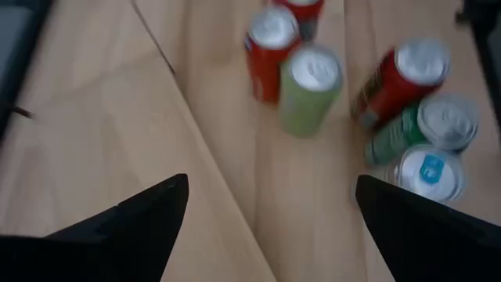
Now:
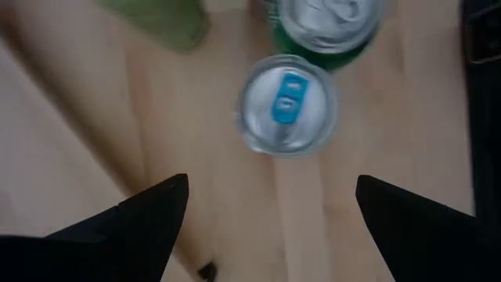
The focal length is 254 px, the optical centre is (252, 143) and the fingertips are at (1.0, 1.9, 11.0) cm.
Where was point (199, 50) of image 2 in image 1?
[311, 140]
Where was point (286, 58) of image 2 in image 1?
[426, 146]
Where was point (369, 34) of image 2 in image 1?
[468, 141]
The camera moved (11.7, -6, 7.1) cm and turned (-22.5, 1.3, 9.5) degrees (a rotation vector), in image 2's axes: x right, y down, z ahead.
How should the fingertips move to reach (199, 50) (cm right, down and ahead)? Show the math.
Match in image 1: (311, 140)
Lens distortion: small
With the camera's turn undone = (311, 140) rotated by (22.5, -1.3, -9.5) degrees = (300, 24)
Shift in x = 300 - 199 = 101 px
Pixels from centre = 300 - 252 = 48 px
Depth = (focal length * move right - pixels from centre * move ahead) / shift = (254 * 11.7 - 48 * 7.1) / 101 = (2971.8 - 340.8) / 101 = 2631 / 101 = 26.0 cm
Right of the camera = (x - centre x) * depth / focal length = (199 - 252) * 26.0 / 254 = -5.4 cm
Down from the camera = (y - centre y) * depth / focal length = (50 - 143) * 26.0 / 254 = -9.5 cm
Offset = (right, down, depth) - fingertips = (-5.4, -9.5, 26.0) - (1.0, 1.9, 11.0) = (-6.4, -11.4, 15.0) cm
If I closed now, would that point be between the fingertips? no
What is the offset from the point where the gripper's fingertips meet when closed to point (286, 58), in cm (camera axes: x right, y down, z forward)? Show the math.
Match in image 1: (426, 146)
Lens distortion: small
With the camera's turn undone = (426, 146) rotated by (22.5, -1.3, -9.5) degrees = (424, 10)
Shift in x = 424 - 286 = 138 px
Pixels from centre = 424 - 252 = 172 px
Depth = (focal length * move right - pixels from centre * move ahead) / shift = (254 * 11.7 - 172 * 7.1) / 138 = (2971.8 - 1221.2) / 138 = 1750.6 / 138 = 12.7 cm
Right of the camera = (x - centre x) * depth / focal length = (286 - 252) * 12.7 / 254 = 1.7 cm
Down from the camera = (y - centre y) * depth / focal length = (58 - 143) * 12.7 / 254 = -4.2 cm
Offset = (right, down, depth) - fingertips = (1.7, -4.2, 12.7) - (1.0, 1.9, 11.0) = (0.7, -6.1, 1.7) cm
If I closed now, would that point be between the fingertips? no
